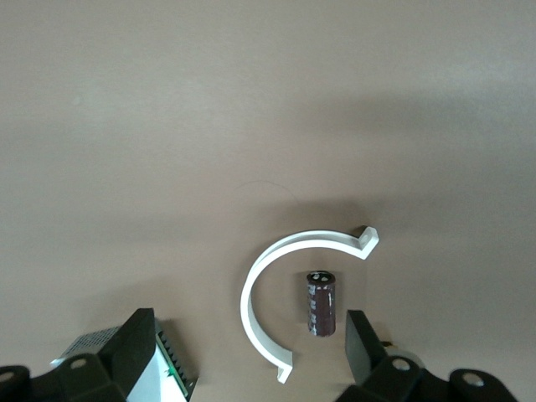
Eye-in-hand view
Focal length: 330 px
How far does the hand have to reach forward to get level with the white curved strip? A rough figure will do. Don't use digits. fifteen centimetres
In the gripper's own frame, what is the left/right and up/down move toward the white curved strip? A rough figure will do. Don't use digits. ten centimetres right and one centimetre up
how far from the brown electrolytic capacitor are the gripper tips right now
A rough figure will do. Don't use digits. seventeen centimetres
